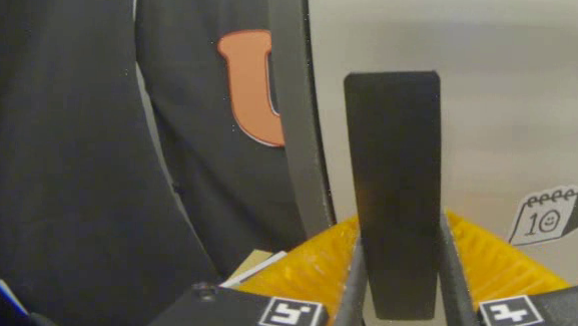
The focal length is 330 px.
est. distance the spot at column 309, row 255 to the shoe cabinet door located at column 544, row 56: 127 mm
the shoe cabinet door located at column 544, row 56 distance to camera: 94 mm
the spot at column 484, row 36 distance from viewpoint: 100 mm
